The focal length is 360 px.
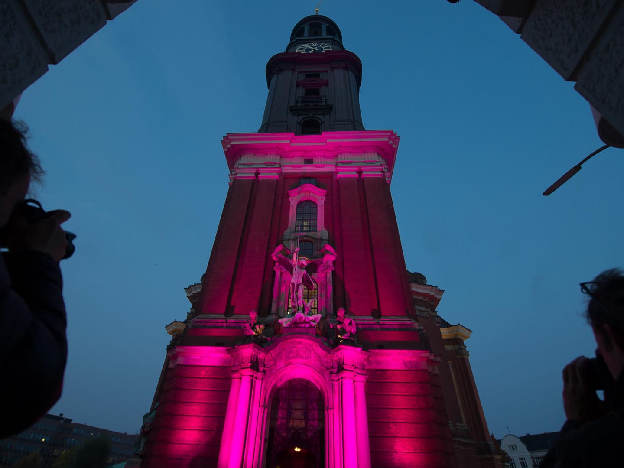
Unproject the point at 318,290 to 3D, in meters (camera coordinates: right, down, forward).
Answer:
(0.25, 2.19, 13.84)

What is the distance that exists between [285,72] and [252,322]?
63.1ft

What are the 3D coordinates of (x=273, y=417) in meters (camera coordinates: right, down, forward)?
(-1.21, 5.71, 11.06)

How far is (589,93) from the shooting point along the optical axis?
8.56ft

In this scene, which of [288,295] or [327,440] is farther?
[288,295]

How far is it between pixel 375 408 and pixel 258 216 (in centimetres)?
934

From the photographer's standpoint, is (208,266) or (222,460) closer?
(222,460)

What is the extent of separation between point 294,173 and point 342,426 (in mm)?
11928

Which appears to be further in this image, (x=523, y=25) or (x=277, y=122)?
(x=277, y=122)

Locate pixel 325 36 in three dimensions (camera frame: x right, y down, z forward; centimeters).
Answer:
(113, -1678, 3018)

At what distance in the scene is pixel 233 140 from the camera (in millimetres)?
18735

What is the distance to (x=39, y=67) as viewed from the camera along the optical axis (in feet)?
8.35

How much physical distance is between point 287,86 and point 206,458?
69.5ft

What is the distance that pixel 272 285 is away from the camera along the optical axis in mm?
14070

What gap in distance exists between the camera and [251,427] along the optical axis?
9975 millimetres

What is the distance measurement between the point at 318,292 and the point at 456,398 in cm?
1041

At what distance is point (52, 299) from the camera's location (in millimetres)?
1083

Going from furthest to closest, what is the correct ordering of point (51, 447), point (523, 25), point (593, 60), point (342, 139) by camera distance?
1. point (51, 447)
2. point (342, 139)
3. point (523, 25)
4. point (593, 60)

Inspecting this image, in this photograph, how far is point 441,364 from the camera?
19.6 m

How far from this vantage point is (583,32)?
2533 mm

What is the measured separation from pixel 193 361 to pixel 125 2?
10.9m

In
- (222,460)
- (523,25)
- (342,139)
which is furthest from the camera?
(342,139)

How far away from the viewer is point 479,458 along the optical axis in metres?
18.4
